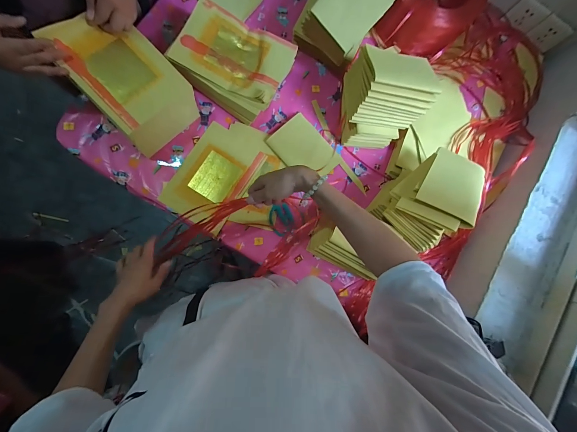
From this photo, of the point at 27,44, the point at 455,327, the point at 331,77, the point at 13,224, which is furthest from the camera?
the point at 13,224

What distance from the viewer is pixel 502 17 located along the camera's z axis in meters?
0.806

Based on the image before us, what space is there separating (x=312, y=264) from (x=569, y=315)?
51.6 centimetres

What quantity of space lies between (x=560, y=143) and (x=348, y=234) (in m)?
0.657

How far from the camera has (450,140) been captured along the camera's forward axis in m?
0.698

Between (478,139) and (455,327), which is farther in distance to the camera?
(478,139)

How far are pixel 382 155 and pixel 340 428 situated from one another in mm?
653

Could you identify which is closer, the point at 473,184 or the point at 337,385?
the point at 337,385

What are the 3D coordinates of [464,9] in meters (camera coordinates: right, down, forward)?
(0.444, -0.520, 0.667)

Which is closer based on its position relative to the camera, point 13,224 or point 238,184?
point 238,184

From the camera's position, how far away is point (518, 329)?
570mm

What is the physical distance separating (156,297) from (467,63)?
45.22 inches

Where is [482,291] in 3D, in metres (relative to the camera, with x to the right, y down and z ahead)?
(0.434, 0.168, 0.592)

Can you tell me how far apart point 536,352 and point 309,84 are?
779 mm

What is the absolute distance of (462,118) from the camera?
71.5cm

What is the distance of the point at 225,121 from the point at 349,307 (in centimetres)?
55.1

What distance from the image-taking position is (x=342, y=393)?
208 mm

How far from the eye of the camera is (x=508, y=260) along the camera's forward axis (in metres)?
0.588

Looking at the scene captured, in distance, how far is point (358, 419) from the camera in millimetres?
190

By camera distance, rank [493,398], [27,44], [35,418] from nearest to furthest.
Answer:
1. [493,398]
2. [35,418]
3. [27,44]

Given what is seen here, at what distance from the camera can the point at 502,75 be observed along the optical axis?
31.84 inches

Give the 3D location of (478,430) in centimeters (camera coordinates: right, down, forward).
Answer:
(13.5, 15.3, 18.9)

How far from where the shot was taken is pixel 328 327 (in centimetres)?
31.5
